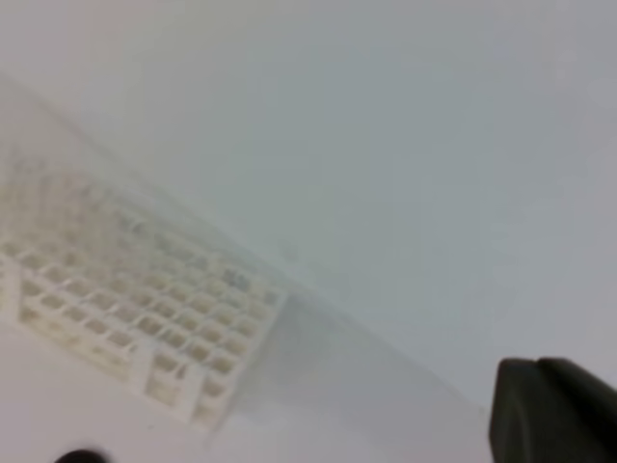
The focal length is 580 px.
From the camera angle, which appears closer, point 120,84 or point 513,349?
point 513,349

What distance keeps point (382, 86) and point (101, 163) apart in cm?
33.7

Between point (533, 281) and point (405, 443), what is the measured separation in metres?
0.18

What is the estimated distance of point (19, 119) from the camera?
0.66 m

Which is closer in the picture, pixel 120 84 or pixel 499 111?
pixel 499 111

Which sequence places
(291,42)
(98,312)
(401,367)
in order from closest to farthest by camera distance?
1. (98,312)
2. (291,42)
3. (401,367)

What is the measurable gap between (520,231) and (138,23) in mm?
403

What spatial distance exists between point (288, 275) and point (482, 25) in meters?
0.30

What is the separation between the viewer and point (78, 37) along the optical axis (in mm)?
618

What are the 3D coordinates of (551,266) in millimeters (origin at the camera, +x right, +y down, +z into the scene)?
(207, 15, 481)

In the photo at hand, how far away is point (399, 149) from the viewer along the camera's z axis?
0.50 m

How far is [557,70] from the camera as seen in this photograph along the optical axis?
412 mm

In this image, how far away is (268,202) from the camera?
23.37 inches

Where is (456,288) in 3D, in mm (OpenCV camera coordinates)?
(144, 37, 533)

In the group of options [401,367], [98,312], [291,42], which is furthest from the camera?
[401,367]

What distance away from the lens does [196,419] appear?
1.502 feet

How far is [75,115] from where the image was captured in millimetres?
676

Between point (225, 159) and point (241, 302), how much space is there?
181 millimetres

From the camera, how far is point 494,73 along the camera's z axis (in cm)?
43.4

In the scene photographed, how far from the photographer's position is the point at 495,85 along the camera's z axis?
1.433ft

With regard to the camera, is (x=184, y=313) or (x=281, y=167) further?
(x=281, y=167)

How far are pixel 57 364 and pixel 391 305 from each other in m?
0.30

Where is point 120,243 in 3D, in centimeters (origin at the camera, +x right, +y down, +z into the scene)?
(-15.3, -0.4, 50.7)
